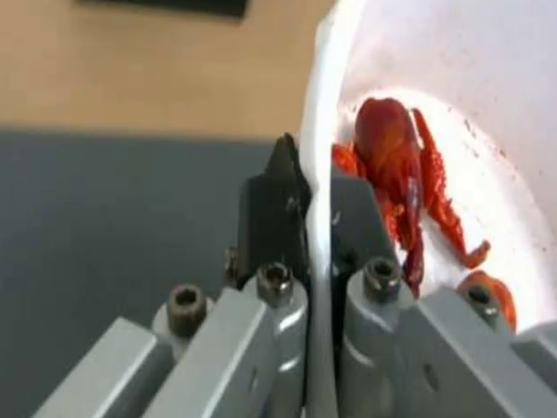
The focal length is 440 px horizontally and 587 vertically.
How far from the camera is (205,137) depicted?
0.46 meters

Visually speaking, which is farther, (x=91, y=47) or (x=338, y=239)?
(x=91, y=47)

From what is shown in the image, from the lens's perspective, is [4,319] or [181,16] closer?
[4,319]

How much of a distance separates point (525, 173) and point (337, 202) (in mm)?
176

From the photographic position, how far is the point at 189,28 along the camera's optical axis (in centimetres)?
52.8

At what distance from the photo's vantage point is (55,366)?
1.067ft

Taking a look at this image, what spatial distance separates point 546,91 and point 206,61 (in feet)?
1.21

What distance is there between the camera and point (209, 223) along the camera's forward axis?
1.364 ft

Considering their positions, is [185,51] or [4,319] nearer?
[4,319]

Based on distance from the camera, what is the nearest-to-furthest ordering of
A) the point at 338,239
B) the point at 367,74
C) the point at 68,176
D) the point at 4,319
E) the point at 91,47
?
the point at 338,239
the point at 367,74
the point at 4,319
the point at 68,176
the point at 91,47

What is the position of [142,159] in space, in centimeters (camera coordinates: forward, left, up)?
(42.5, 13.4, 3.7)

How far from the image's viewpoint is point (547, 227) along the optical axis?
247 millimetres

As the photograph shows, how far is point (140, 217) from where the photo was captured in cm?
39.8

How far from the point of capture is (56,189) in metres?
0.38

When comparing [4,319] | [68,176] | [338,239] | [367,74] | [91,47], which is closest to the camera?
[338,239]

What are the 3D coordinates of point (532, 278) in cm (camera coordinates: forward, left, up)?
(23.7, -13.3, -2.7)

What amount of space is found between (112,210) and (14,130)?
4.44 inches

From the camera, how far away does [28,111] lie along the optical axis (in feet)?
1.35

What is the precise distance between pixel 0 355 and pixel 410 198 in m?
0.30

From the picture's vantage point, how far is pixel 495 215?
240mm

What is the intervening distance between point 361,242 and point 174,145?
360 millimetres

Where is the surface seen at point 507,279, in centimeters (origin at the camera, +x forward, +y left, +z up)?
(23.1, -11.7, -2.7)

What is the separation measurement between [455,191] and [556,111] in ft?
0.20
